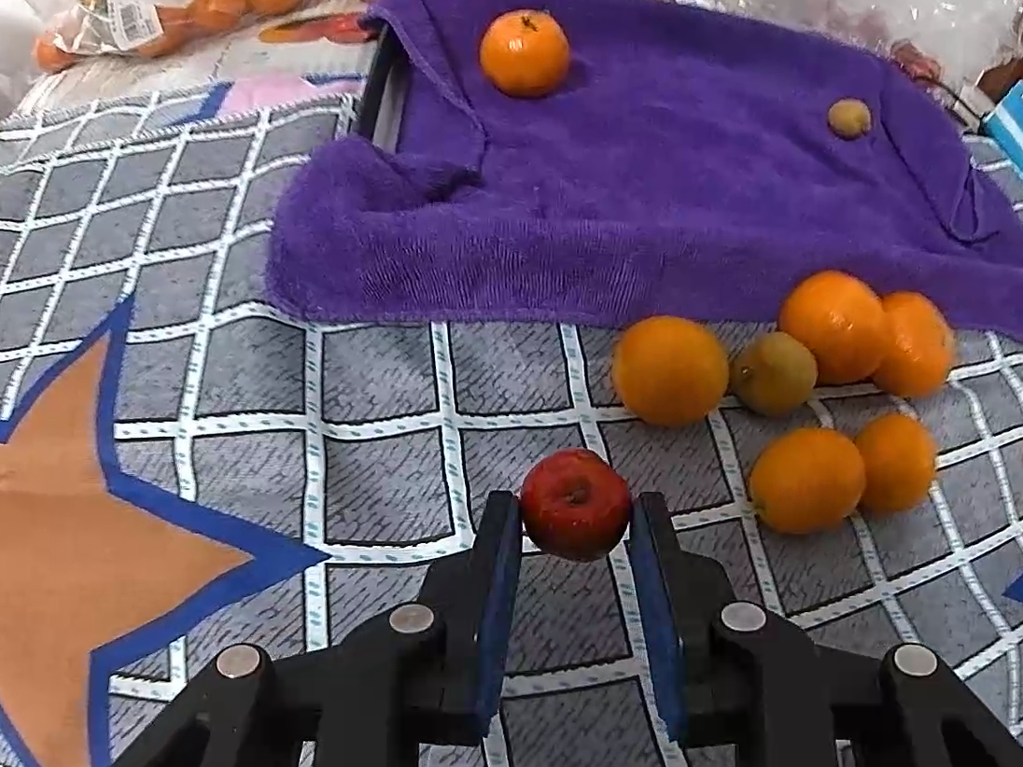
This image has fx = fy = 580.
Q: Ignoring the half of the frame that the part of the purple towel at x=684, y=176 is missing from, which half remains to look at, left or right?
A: Right.
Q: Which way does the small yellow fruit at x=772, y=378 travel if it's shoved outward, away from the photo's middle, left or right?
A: Right.
